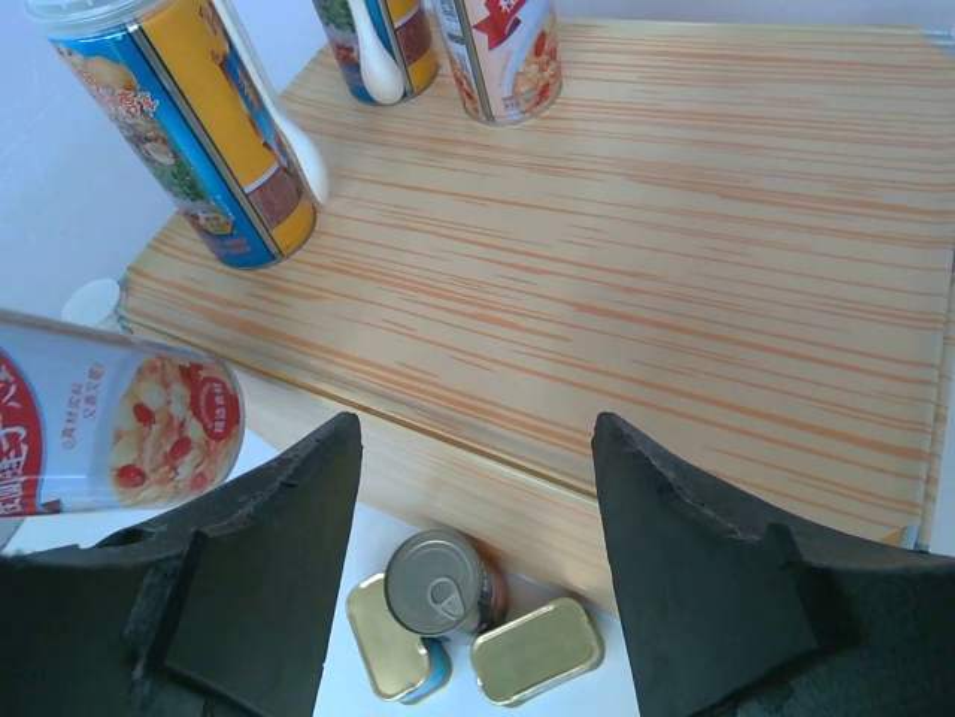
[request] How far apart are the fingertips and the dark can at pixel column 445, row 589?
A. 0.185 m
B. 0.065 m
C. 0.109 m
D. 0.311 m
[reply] D
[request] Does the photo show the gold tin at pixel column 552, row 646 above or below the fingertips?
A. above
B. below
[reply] B
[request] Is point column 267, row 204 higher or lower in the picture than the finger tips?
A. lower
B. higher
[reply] B
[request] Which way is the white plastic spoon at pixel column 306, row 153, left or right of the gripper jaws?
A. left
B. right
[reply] A
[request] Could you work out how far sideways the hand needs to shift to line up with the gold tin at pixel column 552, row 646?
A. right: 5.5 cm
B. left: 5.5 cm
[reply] A
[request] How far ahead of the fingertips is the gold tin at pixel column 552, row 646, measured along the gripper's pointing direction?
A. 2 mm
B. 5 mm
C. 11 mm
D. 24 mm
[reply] D
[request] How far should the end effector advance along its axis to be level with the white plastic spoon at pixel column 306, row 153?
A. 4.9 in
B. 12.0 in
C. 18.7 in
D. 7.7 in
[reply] D
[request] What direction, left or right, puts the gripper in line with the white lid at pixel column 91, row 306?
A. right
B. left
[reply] B
